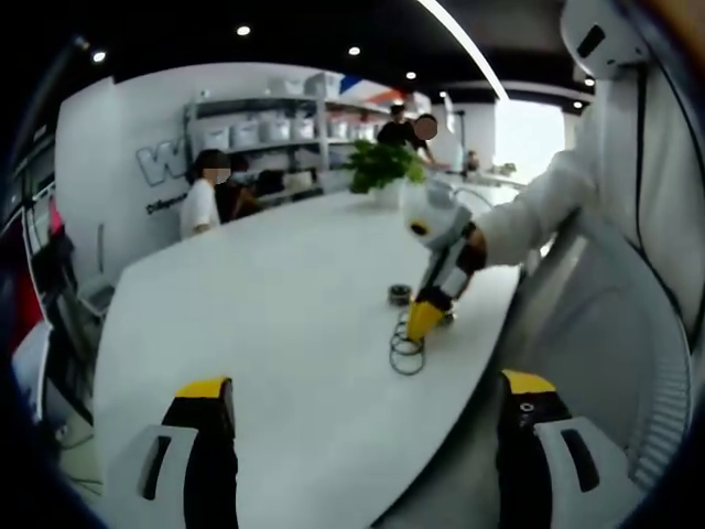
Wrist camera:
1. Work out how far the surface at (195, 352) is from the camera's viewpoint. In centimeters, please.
27.9
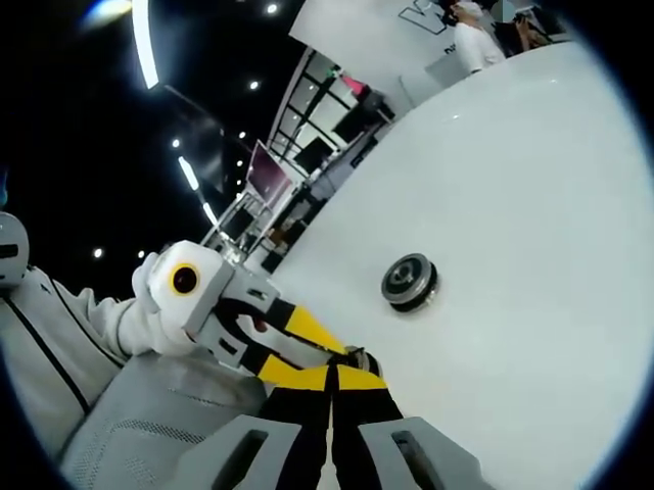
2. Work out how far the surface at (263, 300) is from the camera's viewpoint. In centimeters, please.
16.5
